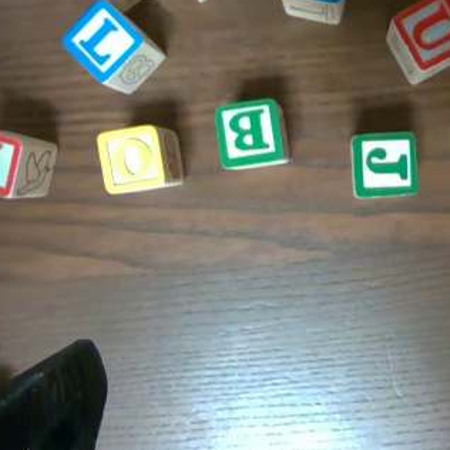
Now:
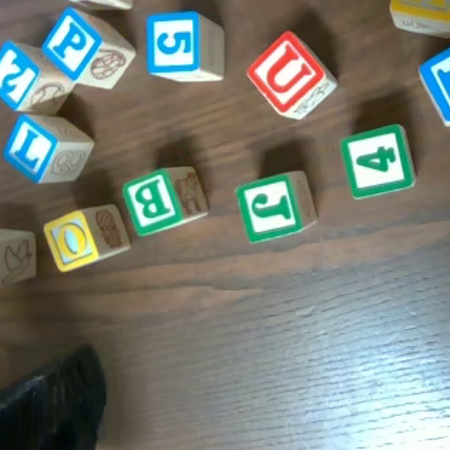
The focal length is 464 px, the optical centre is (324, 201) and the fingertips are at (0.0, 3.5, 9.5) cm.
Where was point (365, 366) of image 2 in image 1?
[423, 347]
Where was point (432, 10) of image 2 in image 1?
out of view
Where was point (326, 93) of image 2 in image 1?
[449, 64]
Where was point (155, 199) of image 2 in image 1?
[253, 130]
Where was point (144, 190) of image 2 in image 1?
[242, 118]
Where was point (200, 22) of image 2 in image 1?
out of view
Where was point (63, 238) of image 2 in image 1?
[121, 154]
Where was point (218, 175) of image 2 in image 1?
[309, 124]
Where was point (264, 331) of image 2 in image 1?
[322, 298]
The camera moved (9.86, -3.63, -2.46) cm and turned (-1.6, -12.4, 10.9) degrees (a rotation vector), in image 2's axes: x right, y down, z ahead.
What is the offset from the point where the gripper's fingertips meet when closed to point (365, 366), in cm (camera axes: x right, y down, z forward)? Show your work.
In image 1: (423, 347)
Lens distortion: small
Without the rotation = (423, 347) rotated by (1.6, 12.4, -10.9) degrees = (561, 311)
Shift in x = 561 - 365 = 196 px
Pixels from centre = 561 - 324 = 237 px
Depth = (focal length * move right - pixels from centre * move ahead) / shift = (464 * 9.86 - 237 * (-2.46)) / 196 = (4575.04 - (-583.02)) / 196 = 5158.06 / 196 = 26.3 cm
Right of the camera = (x - centre x) * depth / focal length = (365 - 324) * 26.3 / 464 = 2.3 cm
Down from the camera = (y - centre y) * depth / focal length = (366 - 201) * 26.3 / 464 = 9.4 cm
From the fingertips = (right, down, depth) - fingertips = (2.3, 9.4, 26.3) - (0.0, 3.5, 9.5) = (2.3, 5.9, 16.8) cm
Between the fingers? no
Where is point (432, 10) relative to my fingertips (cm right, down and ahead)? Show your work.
In image 1: out of view, so can't triangulate
Estimated depth ≈ 20.6 cm
Right of the camera = (x - centre x) * depth / focal length = (432 - 324) * 20.6 / 464 = 4.8 cm
Down from the camera = (y - centre y) * depth / focal length = (10 - 201) * 20.6 / 464 = -8.5 cm
From the fingertips = (right, down, depth) - fingertips = (4.8, -8.5, 20.6) - (0.0, 3.5, 9.5) = (4.8, -12.0, 11.1) cm
Between the fingers? no
